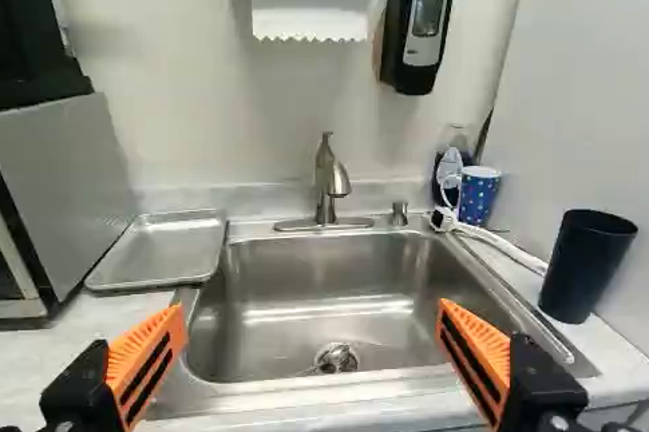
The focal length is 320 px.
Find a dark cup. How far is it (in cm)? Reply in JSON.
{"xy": [594, 240], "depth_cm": 43.8}
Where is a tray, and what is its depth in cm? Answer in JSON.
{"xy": [171, 249], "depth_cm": 71.4}
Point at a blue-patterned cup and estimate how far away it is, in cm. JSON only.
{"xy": [481, 182], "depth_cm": 73.6}
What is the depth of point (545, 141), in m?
0.627
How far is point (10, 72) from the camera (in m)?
0.460
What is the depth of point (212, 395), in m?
0.408
